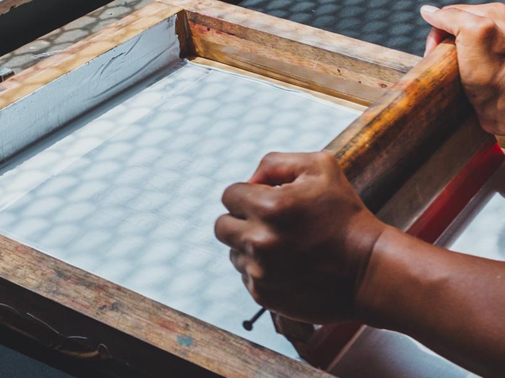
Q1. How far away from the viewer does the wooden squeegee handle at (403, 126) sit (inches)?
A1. 30.2

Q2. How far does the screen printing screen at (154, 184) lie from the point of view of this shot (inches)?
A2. 32.3

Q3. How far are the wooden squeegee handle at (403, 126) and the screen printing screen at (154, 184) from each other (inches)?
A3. 6.5

